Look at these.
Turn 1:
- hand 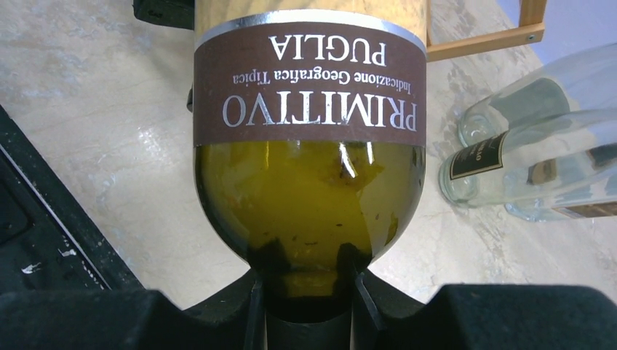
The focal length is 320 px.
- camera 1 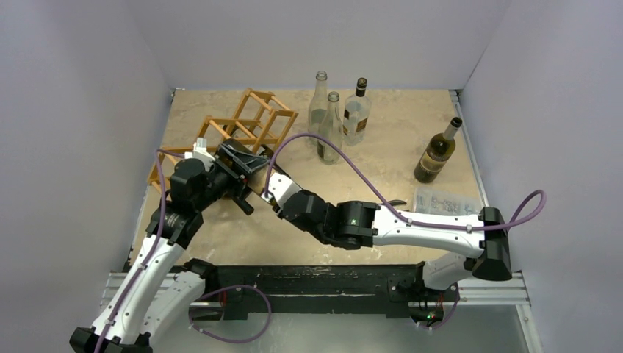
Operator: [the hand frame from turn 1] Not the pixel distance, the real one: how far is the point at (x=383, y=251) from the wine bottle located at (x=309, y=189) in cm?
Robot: About 3.5 cm
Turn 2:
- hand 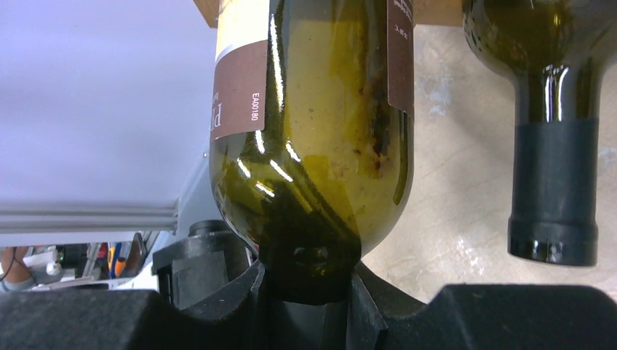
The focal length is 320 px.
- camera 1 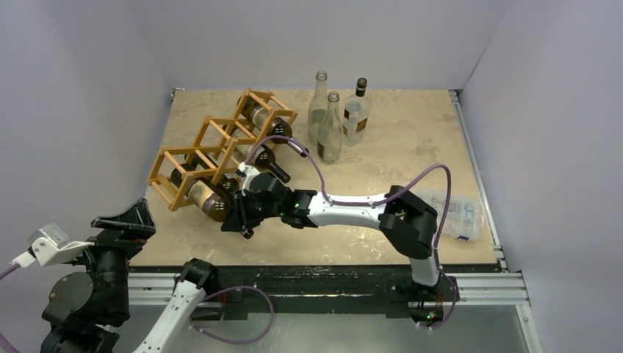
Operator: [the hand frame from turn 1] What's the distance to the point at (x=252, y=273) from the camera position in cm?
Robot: About 10.5 cm
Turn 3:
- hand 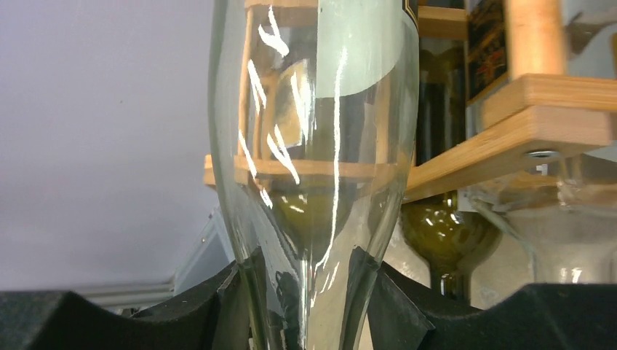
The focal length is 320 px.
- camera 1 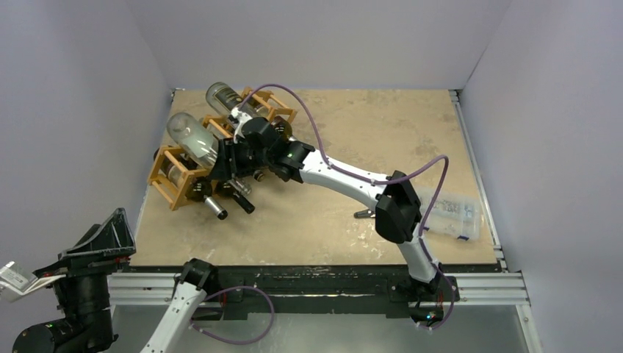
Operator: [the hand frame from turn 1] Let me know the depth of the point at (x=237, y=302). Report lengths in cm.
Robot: About 7.9 cm
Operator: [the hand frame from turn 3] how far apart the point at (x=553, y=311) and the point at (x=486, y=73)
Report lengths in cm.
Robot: About 15.8 cm
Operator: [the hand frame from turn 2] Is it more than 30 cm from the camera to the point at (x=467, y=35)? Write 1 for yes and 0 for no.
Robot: 0
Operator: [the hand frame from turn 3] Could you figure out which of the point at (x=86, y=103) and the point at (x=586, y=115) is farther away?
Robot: The point at (x=86, y=103)
